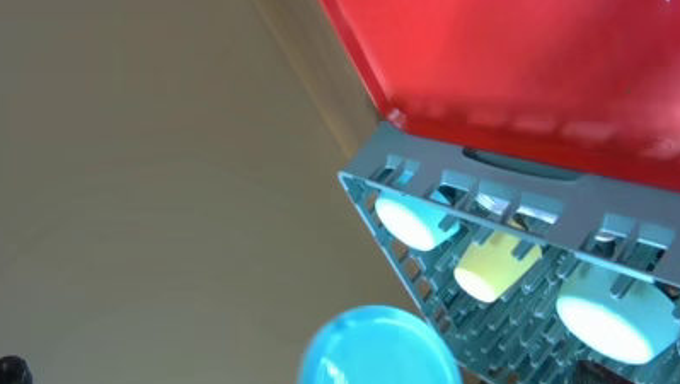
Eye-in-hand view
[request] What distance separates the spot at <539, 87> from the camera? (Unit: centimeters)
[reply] Somewhere near 52.7 cm.
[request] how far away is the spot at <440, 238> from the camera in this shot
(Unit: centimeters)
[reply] 71.5 cm, roughly.
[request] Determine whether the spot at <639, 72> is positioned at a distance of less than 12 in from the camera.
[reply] no
